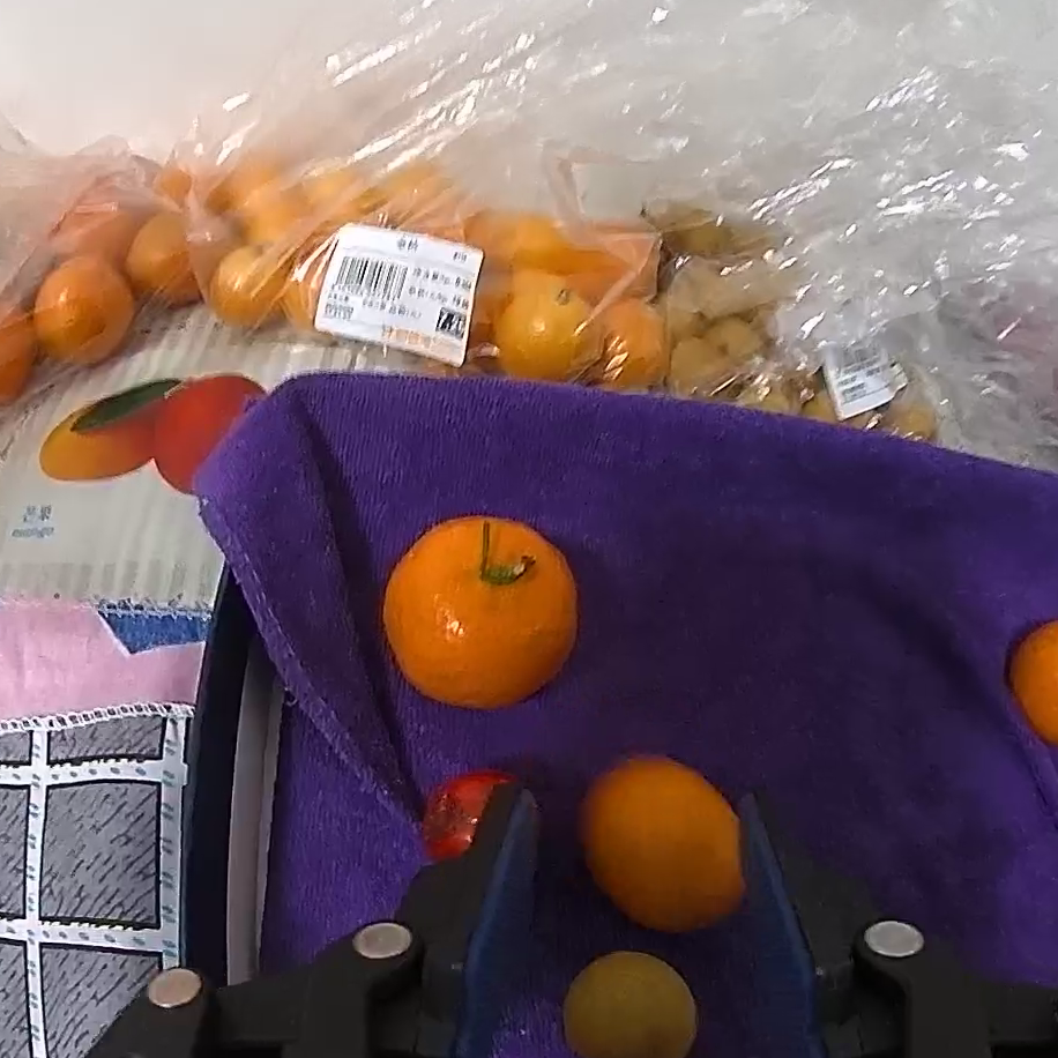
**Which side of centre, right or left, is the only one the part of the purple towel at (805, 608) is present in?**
right

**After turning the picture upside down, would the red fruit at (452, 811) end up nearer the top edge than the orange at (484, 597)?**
yes

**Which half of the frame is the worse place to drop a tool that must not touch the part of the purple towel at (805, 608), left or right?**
right

